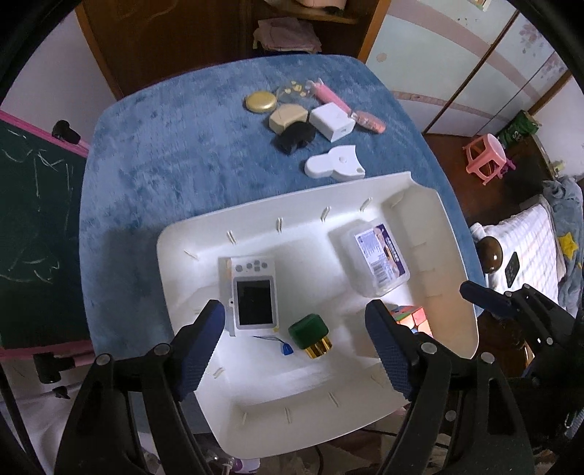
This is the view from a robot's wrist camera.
depth difference (the surface at 453,88 farther than the surface at 154,91): 18.7 inches
closer: the surface at 115,175 or the surface at 141,318: the surface at 141,318
front-most of the surface at 125,348, the surface at 444,175: the surface at 125,348
sensor-to-surface at 342,345 distance: 10.2 inches
